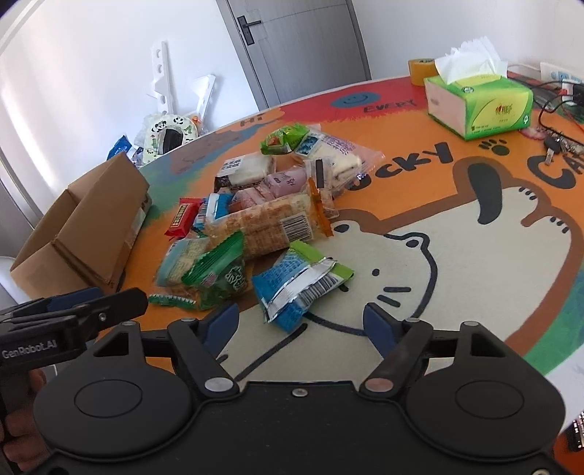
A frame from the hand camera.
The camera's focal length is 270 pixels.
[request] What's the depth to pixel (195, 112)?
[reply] Approx. 65.0 in
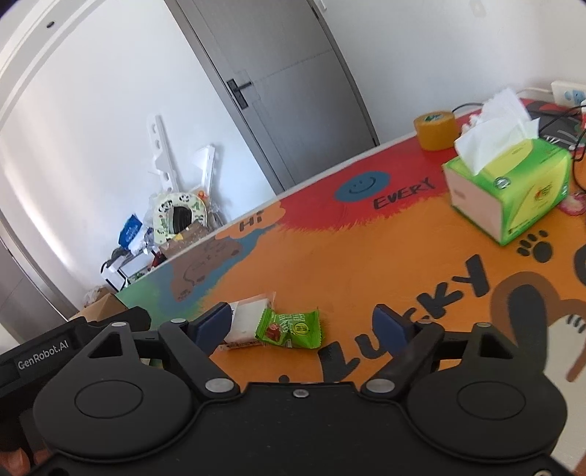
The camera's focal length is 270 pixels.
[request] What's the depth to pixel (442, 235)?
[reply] Approx. 10.4 in
